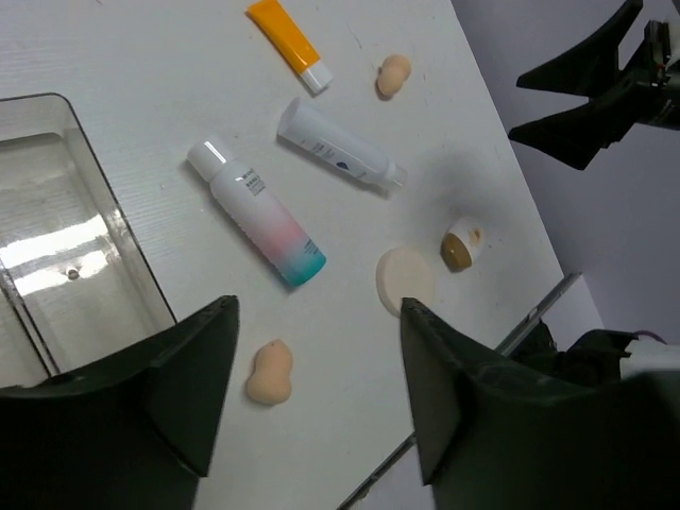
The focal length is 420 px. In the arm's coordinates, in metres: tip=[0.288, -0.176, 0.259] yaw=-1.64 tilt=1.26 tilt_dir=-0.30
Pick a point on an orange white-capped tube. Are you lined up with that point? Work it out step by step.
Orange white-capped tube: at (289, 39)
Going straight down, the gripper lands at: (153, 349)
Offset right in the image ≈ 0.094 m
Offset up in the image ≈ 0.346 m
Image right, in the arm's axes = (cos(yaw), sin(yaw)) = (cos(-1.64), sin(-1.64)) = (-0.069, -0.998)
Image up, in the arm's axes = (-sin(yaw), cos(yaw)) = (0.998, -0.069)
Move = offset right × image right + offset up × image up = 0.094 × (-0.069, -0.998) + 0.346 × (0.998, -0.069) = (0.339, -0.118) m
New position = tip + move = (0.288, -0.176) + (0.339, -0.118) = (0.627, -0.294) m
Length of the move = √(0.339² + (-0.118)²) = 0.359 m
Lined up (within 0.02 m)? 0.359 ≥ 0.02, so no
